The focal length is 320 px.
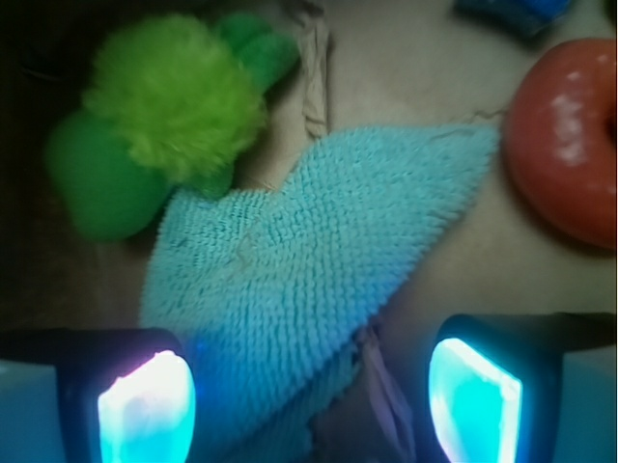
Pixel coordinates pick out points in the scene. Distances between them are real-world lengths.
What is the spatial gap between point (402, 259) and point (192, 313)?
6.1cm

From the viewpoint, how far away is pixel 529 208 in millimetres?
99

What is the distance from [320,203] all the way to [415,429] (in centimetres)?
7.7

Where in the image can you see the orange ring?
[570, 135]

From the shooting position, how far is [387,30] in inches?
4.32

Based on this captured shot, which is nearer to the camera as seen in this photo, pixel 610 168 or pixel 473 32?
pixel 610 168

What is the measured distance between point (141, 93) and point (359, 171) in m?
0.062

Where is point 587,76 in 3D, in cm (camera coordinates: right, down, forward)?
(8.0, -4.4, 7.6)

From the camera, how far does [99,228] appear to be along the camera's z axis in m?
0.093

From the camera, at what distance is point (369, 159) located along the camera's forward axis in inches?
3.41

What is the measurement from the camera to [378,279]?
0.264 feet

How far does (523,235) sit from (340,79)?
0.081 meters

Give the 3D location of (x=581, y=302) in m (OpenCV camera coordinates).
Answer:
(0.092, 0.021, 0.094)

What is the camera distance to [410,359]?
101mm

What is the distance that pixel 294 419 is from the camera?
92mm

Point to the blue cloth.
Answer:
(309, 260)

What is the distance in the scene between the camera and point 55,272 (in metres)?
0.111
